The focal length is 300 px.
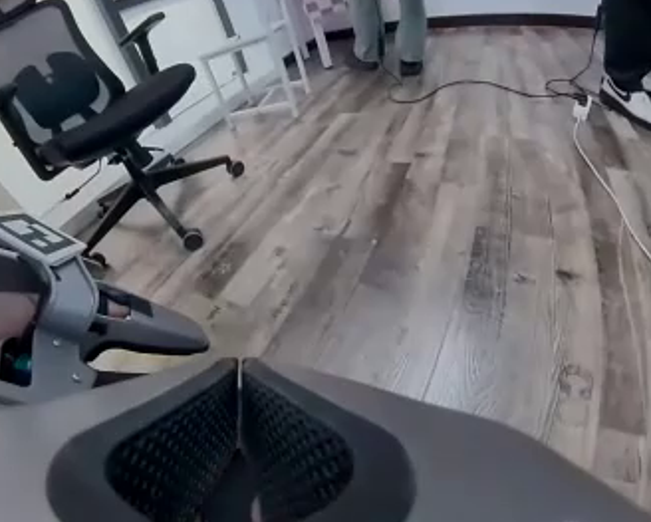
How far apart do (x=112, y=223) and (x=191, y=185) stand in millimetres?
375

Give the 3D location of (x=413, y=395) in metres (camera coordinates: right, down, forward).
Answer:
(0.153, 0.225, 0.503)

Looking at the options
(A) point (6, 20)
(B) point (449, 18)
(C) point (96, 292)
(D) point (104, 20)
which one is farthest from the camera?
(B) point (449, 18)

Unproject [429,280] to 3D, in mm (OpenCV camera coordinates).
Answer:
(219, 43, 649)

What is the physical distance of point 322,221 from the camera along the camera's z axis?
828 millimetres

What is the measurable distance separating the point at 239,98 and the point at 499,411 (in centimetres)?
195.9

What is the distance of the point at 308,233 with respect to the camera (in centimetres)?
80.5

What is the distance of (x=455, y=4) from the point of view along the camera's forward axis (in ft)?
6.280

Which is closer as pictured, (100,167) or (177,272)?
(177,272)

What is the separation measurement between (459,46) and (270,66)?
135.2cm

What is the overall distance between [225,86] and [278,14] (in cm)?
75.3

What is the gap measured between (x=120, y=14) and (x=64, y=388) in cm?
195.2

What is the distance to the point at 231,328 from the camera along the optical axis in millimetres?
641

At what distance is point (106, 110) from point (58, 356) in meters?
0.831

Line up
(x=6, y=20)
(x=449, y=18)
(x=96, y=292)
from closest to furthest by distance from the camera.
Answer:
(x=96, y=292) < (x=6, y=20) < (x=449, y=18)

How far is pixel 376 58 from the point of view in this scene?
1.625m

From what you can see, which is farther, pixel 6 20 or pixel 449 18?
pixel 449 18

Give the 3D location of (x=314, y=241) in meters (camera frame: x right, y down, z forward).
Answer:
(-0.027, -0.051, 0.783)

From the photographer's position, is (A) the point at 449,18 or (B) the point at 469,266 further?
(A) the point at 449,18

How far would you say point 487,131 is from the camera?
3.191 ft

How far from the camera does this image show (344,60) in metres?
1.914

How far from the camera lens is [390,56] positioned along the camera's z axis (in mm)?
1763

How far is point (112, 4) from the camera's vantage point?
39.24 inches
